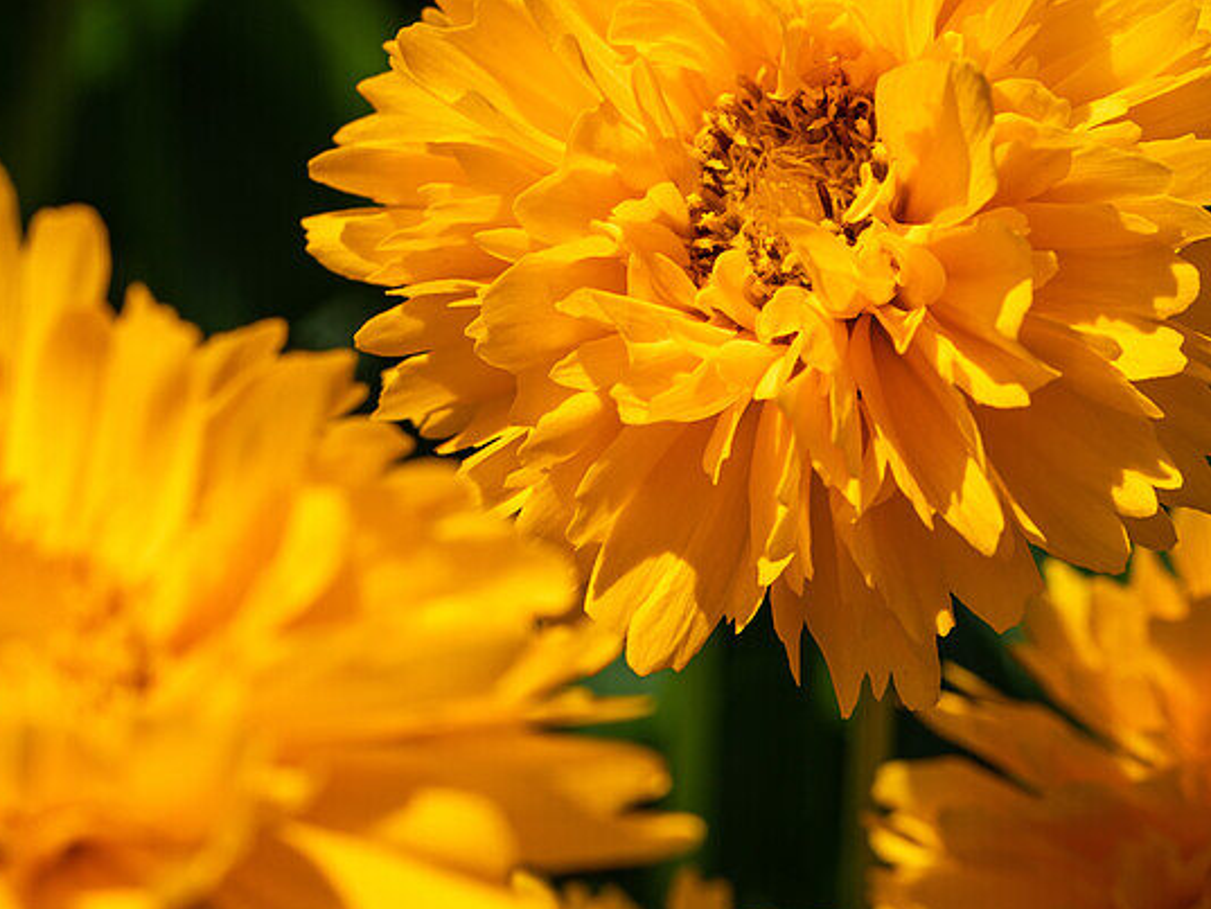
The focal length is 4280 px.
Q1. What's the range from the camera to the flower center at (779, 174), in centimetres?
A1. 24.1 cm

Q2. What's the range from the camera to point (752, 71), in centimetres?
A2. 23.4 cm

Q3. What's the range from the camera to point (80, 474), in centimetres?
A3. 19.7 cm

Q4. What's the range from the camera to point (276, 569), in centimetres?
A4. 19.3 cm

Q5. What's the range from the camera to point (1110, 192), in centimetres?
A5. 22.2 cm

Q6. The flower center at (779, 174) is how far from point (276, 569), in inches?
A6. 2.2 in

